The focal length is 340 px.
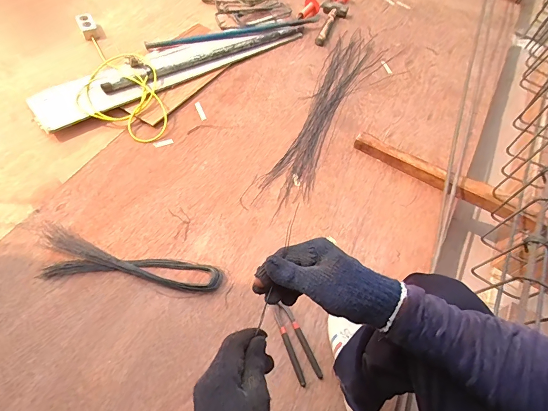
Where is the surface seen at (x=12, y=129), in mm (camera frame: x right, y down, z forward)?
(-822, -239, 1085)

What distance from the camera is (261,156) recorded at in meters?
1.110

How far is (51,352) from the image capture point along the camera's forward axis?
0.757 meters

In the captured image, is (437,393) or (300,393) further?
(300,393)

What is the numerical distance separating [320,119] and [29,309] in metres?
1.017

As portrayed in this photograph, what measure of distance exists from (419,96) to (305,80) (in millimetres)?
470

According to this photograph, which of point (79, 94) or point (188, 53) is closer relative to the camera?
point (79, 94)

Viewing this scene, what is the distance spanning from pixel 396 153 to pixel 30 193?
109.9 centimetres

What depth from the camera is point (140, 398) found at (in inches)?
28.78

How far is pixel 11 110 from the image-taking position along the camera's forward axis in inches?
44.22

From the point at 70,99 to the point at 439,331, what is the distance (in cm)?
123.8

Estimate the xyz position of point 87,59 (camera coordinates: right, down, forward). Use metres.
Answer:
(-0.716, -0.559, 1.324)

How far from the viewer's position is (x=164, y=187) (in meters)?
1.024

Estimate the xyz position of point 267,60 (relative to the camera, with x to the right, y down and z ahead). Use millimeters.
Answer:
(-25, -596, 1418)

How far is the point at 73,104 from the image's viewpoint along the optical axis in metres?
1.119

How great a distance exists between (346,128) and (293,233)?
49.4 cm

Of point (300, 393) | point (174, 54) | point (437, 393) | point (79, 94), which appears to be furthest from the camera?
point (174, 54)

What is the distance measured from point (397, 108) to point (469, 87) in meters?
0.275

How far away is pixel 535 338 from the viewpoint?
0.350 metres

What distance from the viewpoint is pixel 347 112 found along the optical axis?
1.282m

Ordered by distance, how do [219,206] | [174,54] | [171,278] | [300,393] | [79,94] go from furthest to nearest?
[174,54] → [79,94] → [219,206] → [171,278] → [300,393]

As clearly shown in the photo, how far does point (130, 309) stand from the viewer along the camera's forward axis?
0.818m

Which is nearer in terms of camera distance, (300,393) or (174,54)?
(300,393)
